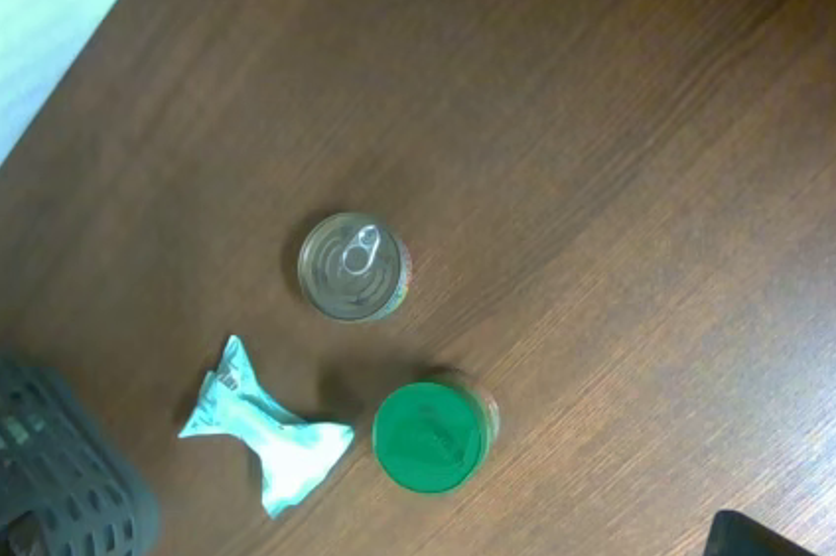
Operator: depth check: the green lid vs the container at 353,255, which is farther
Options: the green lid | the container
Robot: the container
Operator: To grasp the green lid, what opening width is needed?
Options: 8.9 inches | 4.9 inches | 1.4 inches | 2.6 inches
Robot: 2.6 inches
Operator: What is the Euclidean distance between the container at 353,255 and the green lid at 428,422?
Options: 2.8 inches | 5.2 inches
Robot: 5.2 inches
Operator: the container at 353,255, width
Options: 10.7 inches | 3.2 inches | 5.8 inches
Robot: 3.2 inches
